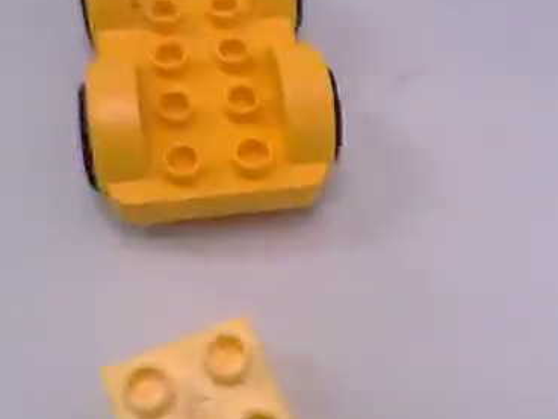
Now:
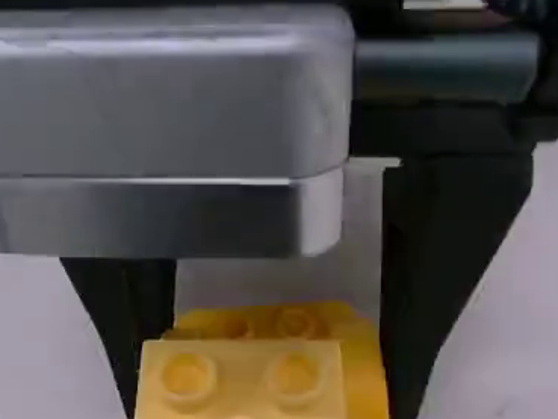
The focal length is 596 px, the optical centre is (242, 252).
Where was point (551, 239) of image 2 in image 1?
out of view
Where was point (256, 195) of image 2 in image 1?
moved
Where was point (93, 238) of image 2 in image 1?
moved
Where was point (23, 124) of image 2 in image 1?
out of view
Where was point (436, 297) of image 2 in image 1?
out of view
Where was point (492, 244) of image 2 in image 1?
out of view
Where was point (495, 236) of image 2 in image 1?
out of view
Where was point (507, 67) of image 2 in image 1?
out of view
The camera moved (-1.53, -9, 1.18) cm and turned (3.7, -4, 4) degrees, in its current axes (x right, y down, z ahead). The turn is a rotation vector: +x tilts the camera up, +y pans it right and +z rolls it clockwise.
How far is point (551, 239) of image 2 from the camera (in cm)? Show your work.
In image 1: out of view, so can't triangulate
Estimated depth ≈ 19.3 cm
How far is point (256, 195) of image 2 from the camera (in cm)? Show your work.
In image 1: it moved, so can't triangulate
Estimated depth ≈ 7.4 cm
